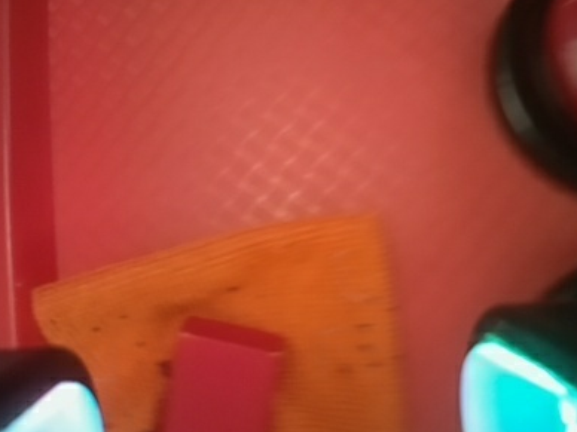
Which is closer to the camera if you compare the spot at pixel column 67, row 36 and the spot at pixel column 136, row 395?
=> spot at pixel column 136, row 395
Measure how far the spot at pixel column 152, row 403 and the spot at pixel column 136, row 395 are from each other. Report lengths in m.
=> 0.006
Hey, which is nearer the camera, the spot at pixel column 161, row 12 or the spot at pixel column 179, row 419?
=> spot at pixel column 179, row 419
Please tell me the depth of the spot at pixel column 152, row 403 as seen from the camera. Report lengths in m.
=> 0.144
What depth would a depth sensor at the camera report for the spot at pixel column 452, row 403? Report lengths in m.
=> 0.146
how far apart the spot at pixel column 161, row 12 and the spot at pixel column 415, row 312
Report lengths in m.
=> 0.131
